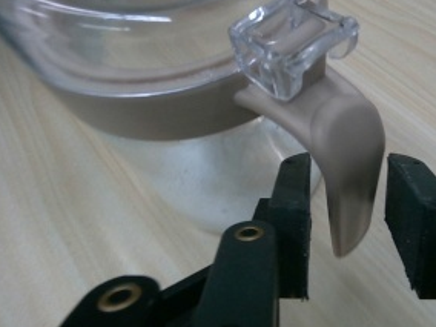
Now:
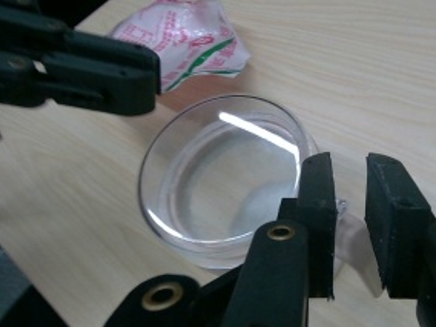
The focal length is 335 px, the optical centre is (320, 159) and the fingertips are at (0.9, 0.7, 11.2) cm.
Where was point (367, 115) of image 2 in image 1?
[395, 43]
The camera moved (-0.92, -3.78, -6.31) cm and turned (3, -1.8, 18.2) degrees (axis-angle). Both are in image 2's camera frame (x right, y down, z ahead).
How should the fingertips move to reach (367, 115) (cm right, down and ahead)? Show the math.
Match in image 1: (395, 43)
Lens distortion: small
With the camera's turn undone = (395, 43) rotated by (-3, 1.8, -18.2) degrees = (368, 43)
Disparity in y = 43 − 115 = -72 px
Pixels from centre = 43 − 159 = -116 px
Depth = (focal length × move down − pixels from centre × move ahead) / disparity = (335 × (-3.78) − (-116) × (-6.31)) / (-72) = (-1266.3 − 731.96) / (-72) = -1998.26 / (-72) = 27.8 cm
Right of the camera = (x − centre x) × depth / focal length = (367 − 320) × 27.8 / 335 = 3.9 cm
Down from the camera = (y − centre y) × depth / focal length = (115 − 159) × 27.8 / 335 = -3.7 cm
Offset = (right, down, depth) − fingertips = (3.9, -3.7, 27.8) − (0.9, 0.7, 11.2) = (3.0, -4.4, 16.6) cm
Would the fingertips close on that exact spot? no
